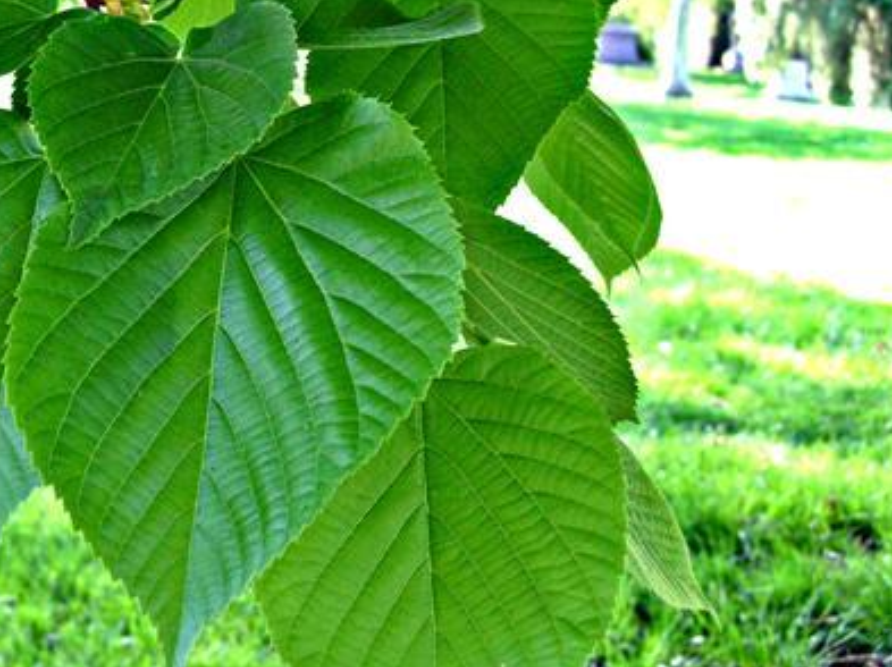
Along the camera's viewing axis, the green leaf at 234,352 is 18.7 in out.
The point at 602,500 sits 20.0 in from the camera.
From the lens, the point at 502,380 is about 19.9 in away.
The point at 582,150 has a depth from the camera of 24.3 in.
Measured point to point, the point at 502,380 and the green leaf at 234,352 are 2.7 in apart.
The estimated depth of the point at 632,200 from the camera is 24.3 in.
